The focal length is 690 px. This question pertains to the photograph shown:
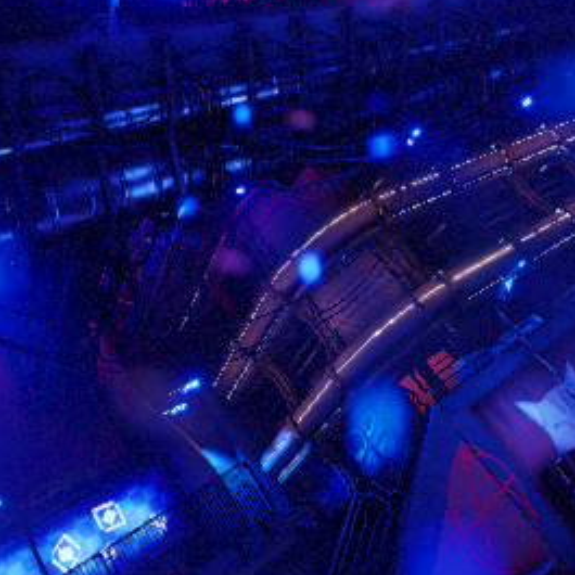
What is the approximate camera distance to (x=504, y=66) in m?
20.3

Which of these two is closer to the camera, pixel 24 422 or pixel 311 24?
pixel 311 24

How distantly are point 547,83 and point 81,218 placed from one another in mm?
16793

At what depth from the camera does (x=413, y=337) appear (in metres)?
27.9

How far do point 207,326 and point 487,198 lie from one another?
53.6 ft

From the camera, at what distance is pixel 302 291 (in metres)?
29.9

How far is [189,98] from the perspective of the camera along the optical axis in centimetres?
1320

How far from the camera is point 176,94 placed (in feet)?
42.8

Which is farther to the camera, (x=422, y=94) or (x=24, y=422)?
(x=24, y=422)

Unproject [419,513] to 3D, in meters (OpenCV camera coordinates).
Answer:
(2.89, 4.79, 16.38)

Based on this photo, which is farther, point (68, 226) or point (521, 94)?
point (521, 94)

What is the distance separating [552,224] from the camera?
33.3m

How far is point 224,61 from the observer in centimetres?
1420

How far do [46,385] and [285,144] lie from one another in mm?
17658

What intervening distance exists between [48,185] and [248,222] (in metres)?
19.8

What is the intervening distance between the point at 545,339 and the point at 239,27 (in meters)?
13.2

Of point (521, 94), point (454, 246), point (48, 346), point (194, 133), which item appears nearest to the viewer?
point (194, 133)

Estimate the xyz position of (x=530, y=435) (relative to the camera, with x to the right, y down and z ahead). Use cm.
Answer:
(631, 365, 1910)

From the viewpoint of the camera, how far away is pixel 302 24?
46.8 ft

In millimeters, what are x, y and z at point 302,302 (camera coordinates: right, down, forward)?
(619, 421, 30644)

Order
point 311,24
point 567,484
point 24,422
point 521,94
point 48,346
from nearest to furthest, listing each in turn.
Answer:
1. point 311,24
2. point 567,484
3. point 521,94
4. point 48,346
5. point 24,422

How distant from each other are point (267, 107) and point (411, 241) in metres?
16.9

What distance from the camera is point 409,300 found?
28.0 meters
